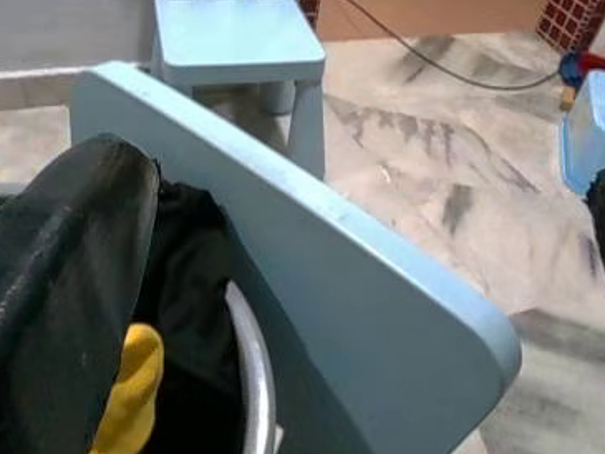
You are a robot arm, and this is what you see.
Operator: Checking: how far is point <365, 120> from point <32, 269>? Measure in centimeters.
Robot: roughly 149.3 cm
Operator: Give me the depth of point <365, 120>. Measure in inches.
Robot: roughly 60.2 in
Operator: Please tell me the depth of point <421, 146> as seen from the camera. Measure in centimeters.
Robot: roughly 148.9 cm
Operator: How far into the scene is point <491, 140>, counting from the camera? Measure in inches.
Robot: roughly 60.8 in
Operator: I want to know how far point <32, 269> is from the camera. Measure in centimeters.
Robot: roughly 6.6 cm
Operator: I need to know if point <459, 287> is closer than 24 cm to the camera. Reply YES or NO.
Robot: NO
